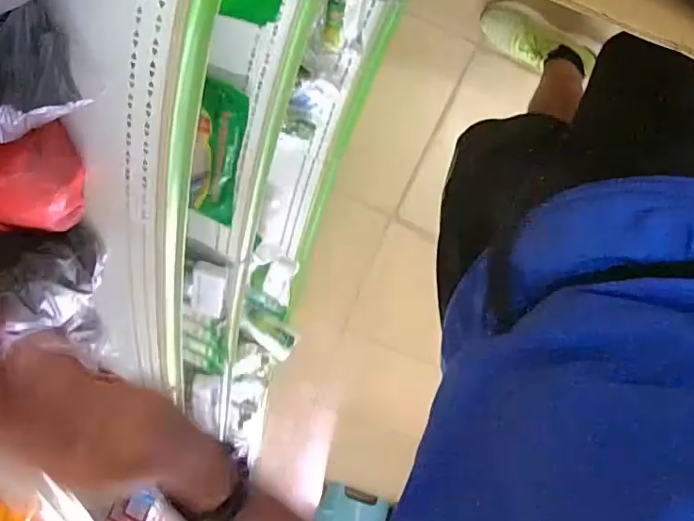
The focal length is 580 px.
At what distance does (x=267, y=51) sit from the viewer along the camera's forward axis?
0.841m

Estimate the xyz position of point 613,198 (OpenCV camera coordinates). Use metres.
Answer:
(0.197, -0.048, 0.399)

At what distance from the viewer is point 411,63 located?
4.270 feet

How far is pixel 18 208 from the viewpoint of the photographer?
629 mm

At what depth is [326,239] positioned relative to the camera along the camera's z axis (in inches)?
74.73

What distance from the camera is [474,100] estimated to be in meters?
1.361

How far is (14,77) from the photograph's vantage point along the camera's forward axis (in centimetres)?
47.0

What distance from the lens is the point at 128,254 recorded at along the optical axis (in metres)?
0.742

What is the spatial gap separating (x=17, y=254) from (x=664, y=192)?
715mm

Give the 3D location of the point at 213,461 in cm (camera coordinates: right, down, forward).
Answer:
(-7.5, 10.2, 28.8)

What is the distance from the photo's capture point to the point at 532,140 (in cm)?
64.2

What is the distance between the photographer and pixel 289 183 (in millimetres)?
1549

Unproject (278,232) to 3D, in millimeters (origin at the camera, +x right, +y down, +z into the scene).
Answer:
(-200, -81, 1682)
